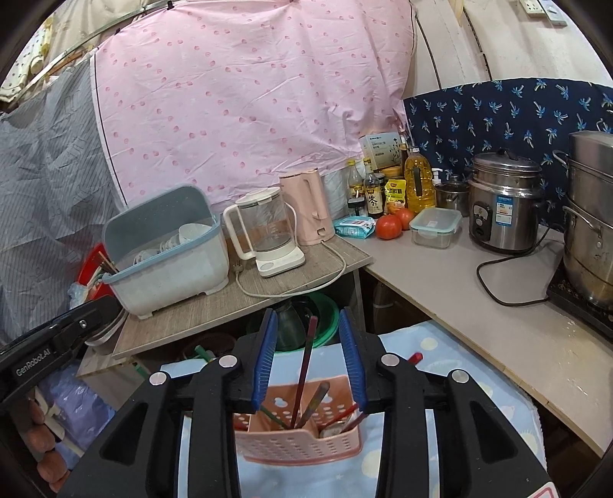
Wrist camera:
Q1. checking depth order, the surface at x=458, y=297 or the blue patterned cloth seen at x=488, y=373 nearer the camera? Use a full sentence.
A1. The surface at x=458, y=297 and the blue patterned cloth seen at x=488, y=373 differ in depth, and the closer of them is the blue patterned cloth seen at x=488, y=373.

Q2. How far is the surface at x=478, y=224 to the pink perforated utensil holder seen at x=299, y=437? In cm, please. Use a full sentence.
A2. The distance from the surface at x=478, y=224 to the pink perforated utensil holder seen at x=299, y=437 is 64.8 cm.

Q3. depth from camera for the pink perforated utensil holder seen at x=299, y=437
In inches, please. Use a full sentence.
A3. The camera sees the pink perforated utensil holder seen at x=299, y=437 at a depth of 7.8 in.

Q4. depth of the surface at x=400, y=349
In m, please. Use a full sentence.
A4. The distance between the lens and the surface at x=400, y=349 is 0.417 m.

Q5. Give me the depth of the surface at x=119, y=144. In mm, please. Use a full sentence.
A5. Looking through the camera, the surface at x=119, y=144 is about 572 mm away.

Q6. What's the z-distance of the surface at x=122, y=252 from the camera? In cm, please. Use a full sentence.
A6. The z-distance from the camera to the surface at x=122, y=252 is 64.5 cm.

